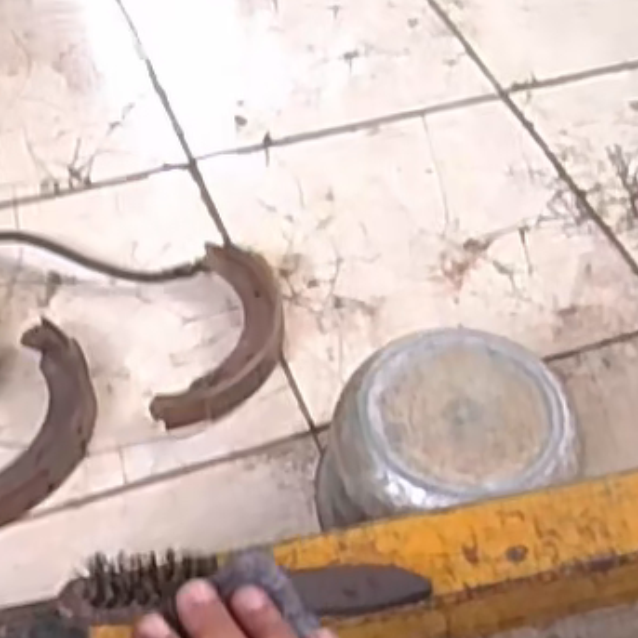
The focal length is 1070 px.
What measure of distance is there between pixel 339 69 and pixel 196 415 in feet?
1.864

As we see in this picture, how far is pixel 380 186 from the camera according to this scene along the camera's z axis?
48.08 inches

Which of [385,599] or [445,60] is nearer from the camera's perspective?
[385,599]

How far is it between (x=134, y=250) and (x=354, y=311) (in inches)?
9.73

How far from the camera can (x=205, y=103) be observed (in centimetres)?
132.8

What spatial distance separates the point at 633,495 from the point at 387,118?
669mm

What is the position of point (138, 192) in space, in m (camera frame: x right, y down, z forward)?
(-0.203, -0.143, 1.226)

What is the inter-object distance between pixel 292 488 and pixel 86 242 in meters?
0.382

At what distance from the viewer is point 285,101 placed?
1.319m

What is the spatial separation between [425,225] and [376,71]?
287mm

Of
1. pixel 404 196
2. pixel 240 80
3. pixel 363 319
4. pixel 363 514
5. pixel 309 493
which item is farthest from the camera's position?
pixel 240 80

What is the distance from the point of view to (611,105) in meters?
1.334

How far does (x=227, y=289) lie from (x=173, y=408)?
164 millimetres

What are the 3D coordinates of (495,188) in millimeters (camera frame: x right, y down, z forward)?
(205, -151, 1231)

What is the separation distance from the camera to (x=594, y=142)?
128.8cm

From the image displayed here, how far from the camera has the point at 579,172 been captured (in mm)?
1257

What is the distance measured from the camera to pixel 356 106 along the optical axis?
1316 millimetres

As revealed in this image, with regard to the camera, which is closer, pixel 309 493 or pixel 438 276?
pixel 309 493

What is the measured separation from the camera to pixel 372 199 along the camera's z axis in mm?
1209

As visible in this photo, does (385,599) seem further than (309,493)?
No

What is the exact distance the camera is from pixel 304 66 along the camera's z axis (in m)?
1.378

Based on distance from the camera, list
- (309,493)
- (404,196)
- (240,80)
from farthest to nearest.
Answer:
(240,80), (404,196), (309,493)

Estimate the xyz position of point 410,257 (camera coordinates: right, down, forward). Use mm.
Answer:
(98, -66, 1149)
